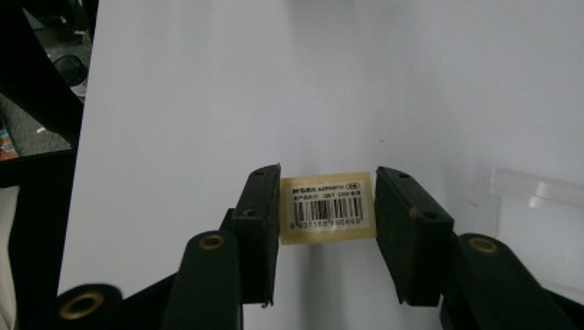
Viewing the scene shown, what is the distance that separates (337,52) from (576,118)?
12.6 cm

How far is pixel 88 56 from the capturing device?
0.96 meters

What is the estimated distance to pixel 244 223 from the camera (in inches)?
2.59

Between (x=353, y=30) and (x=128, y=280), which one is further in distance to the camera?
(x=353, y=30)

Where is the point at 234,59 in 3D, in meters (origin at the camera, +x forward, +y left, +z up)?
(0.179, 0.033, 0.060)

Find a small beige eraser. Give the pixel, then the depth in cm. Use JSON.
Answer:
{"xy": [326, 211], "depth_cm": 9.3}

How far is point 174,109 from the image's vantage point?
0.17 metres

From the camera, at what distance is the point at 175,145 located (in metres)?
0.17

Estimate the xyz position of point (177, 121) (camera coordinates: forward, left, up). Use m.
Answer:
(0.169, 0.062, 0.024)

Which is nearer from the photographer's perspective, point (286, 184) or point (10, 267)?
point (286, 184)

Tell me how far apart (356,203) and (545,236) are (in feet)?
0.35

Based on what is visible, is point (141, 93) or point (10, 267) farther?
point (10, 267)

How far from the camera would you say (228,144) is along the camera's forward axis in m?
0.16

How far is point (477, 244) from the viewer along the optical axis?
6.1cm

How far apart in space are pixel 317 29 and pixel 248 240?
0.497ft

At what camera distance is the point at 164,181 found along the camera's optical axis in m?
0.16

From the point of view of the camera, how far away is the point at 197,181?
6.21 inches

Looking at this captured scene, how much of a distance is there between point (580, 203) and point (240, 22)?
19.9 centimetres
